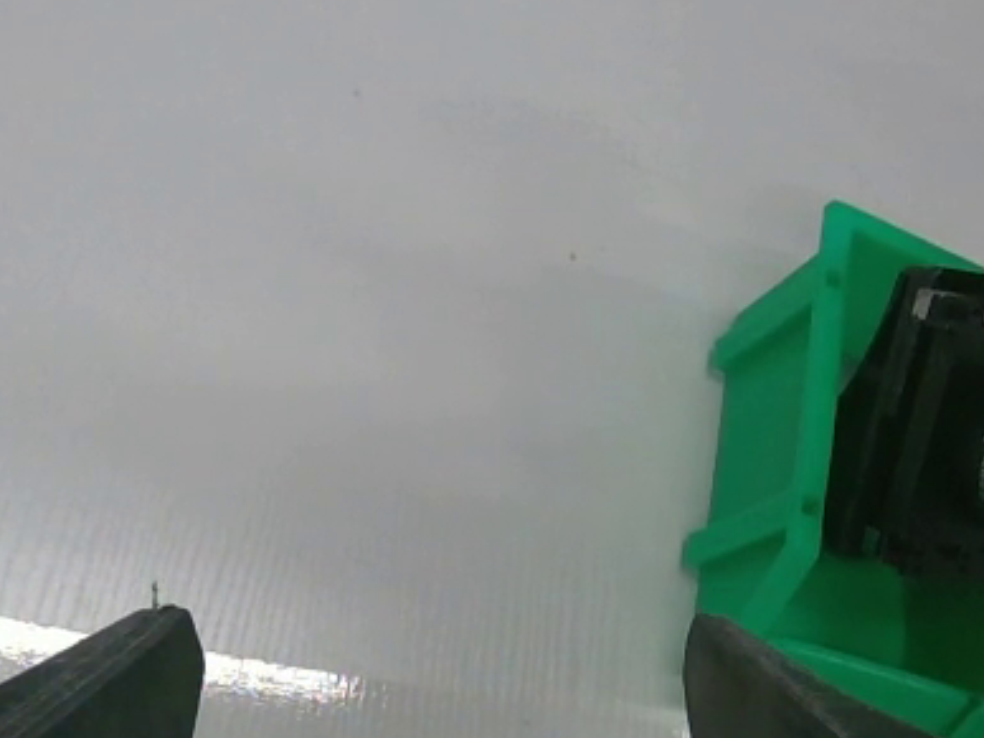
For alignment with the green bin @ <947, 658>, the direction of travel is right.
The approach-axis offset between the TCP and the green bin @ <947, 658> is 0.119m.
